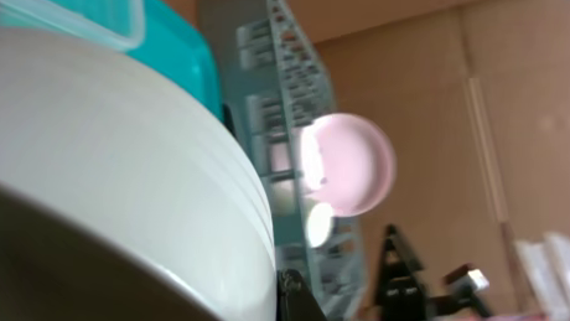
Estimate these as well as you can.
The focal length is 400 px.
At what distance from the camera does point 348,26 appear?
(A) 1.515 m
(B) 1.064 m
B
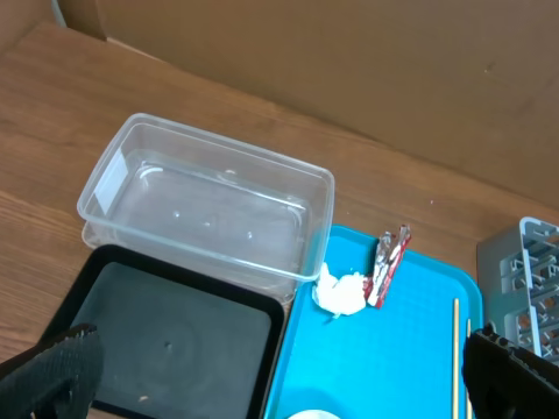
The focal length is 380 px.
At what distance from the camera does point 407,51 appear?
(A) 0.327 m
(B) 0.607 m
B
